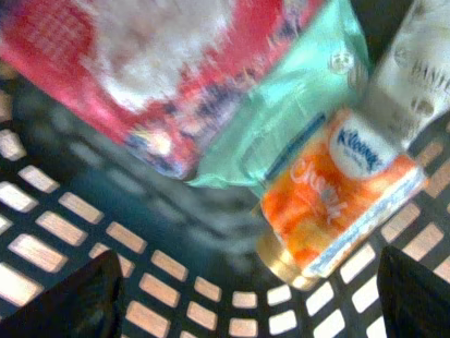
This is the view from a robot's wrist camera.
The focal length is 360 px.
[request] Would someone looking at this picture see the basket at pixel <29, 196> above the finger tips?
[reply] Yes
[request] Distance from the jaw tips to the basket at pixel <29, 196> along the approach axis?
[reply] 10.5 cm
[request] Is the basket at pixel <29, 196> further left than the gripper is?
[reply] Yes
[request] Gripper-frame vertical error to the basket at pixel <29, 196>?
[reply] 5.0 cm down
